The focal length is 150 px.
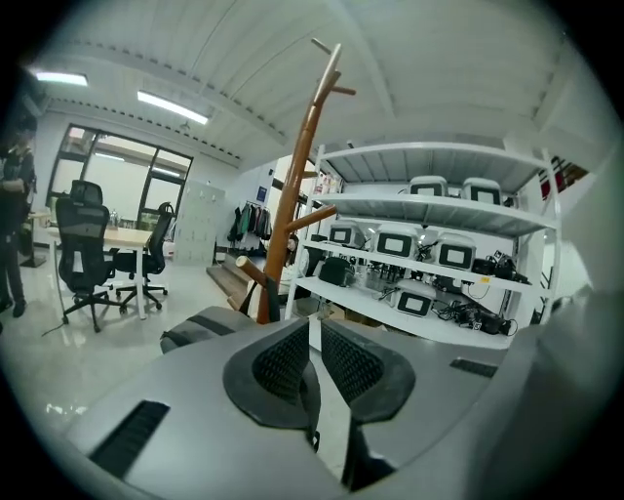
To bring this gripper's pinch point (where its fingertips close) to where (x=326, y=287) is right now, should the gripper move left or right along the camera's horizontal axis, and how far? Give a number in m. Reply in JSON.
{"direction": "right", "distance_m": 0.078}

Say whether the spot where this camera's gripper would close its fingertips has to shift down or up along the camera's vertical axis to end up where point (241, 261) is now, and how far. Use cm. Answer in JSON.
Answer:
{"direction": "up", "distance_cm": 3.9}

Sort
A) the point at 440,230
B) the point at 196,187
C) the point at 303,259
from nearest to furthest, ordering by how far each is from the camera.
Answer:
the point at 440,230 < the point at 303,259 < the point at 196,187

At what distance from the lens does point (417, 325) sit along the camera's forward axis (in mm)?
711

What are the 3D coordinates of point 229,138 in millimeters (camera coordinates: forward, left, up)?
(2276, 1713, 2211)

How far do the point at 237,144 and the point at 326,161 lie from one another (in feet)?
8.394

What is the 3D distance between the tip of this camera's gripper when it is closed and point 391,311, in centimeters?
99.5

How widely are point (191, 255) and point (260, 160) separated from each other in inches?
98.03

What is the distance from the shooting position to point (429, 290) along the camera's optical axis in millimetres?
807

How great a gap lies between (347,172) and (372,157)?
0.382 metres

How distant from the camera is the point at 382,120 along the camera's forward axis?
1.317 meters

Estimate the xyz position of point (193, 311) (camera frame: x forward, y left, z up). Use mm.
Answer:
(1213, 1279, -655)

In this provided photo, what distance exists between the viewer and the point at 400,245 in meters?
0.858

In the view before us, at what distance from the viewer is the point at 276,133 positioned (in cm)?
205.1

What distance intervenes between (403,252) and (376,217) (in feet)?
2.050

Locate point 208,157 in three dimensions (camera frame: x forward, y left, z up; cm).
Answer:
(264.8, 249.9, 212.4)

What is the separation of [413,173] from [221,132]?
10.601ft

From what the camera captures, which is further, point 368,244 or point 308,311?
point 308,311

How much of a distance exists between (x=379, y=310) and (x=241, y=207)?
3.851m

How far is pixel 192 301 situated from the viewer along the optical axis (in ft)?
4.492

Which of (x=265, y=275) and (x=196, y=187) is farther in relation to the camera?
(x=196, y=187)

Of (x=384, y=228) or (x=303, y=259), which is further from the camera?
(x=303, y=259)

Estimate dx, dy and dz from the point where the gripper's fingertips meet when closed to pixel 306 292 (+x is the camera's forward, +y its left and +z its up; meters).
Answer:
(1.401, 0.100, -0.409)

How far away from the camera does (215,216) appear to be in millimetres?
2773

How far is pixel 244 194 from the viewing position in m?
3.534

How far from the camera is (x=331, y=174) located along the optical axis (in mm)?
1147

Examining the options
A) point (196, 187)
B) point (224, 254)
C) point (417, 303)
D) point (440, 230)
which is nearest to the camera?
point (417, 303)
